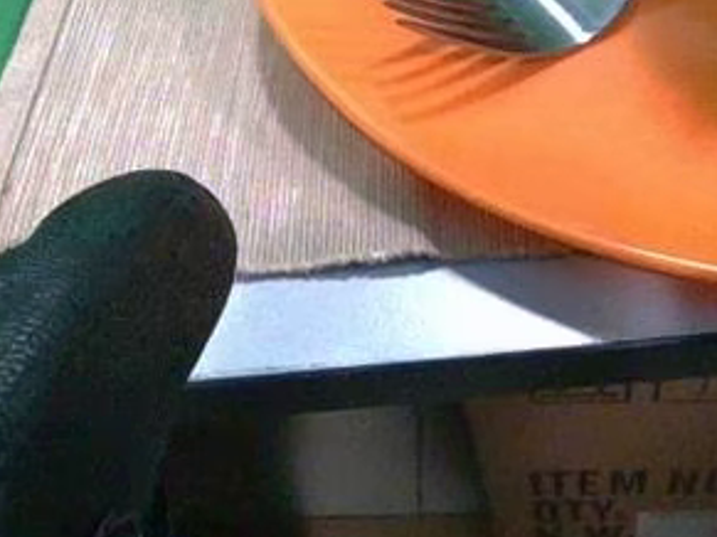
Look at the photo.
**depth check: the spot at pixel column 649, row 294 vs the spot at pixel column 321, row 144, which is farther
Tell me briefly.**
The spot at pixel column 321, row 144, by depth.

**depth check: the spot at pixel column 250, row 375 vs the spot at pixel column 6, row 291, which is farther
Tell me briefly.**
The spot at pixel column 250, row 375, by depth.

**depth check: the spot at pixel column 195, row 156 vs the spot at pixel column 454, row 498, which is farther
Tell me briefly.**
The spot at pixel column 454, row 498, by depth.

**Estimate, in the real 3D scene, the distance from the spot at pixel column 195, row 156 to the spot at pixel column 454, row 498. Tell me briefly.**
66.5 centimeters or so.

**How far does the spot at pixel column 503, row 368 lie from the point of view of this shot? Tell me briefly.**
18.7 centimeters.

**Using depth, how far is the spot at pixel column 503, row 368 from the spot at pixel column 649, row 294? Tell me briefly.**
Just about 3.0 centimeters.

**Can you measure the spot at pixel column 6, row 291 to the spot at pixel column 250, row 375? Answer in a sentence.**
It's about 12.2 centimeters.

